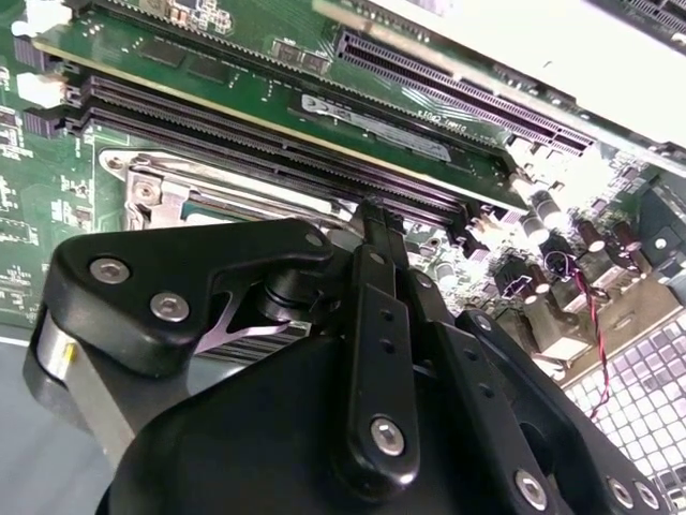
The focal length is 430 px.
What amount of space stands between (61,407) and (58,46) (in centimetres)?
7.6

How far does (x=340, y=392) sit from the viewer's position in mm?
71

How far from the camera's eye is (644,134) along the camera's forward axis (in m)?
0.07

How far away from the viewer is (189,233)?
0.09 metres

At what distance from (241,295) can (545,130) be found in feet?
0.35

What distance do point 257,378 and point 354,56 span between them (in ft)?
0.29

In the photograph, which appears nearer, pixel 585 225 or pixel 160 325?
pixel 160 325

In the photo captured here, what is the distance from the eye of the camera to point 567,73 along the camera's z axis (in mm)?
61

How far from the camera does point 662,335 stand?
164 millimetres

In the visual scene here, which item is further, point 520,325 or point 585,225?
point 520,325

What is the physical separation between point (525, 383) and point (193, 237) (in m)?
0.08

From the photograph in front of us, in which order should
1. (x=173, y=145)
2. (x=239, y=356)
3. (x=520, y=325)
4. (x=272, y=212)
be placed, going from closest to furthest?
(x=173, y=145) < (x=272, y=212) < (x=520, y=325) < (x=239, y=356)

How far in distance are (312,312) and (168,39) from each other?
83 mm

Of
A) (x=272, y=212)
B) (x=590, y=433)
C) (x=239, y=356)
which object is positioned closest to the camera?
(x=590, y=433)

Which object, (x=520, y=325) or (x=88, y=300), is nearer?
(x=88, y=300)

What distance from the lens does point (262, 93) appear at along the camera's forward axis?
0.11 m

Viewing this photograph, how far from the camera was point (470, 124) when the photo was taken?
0.14 m

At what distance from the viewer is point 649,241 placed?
0.18m

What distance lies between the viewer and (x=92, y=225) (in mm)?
168

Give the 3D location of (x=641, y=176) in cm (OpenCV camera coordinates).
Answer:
(11.4, -3.0, 16.0)

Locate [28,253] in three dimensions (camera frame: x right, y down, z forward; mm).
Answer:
(-132, -1, 177)

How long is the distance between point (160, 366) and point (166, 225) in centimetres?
10.3

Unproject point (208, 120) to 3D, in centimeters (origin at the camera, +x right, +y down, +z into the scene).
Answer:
(-4.2, -4.3, 13.4)
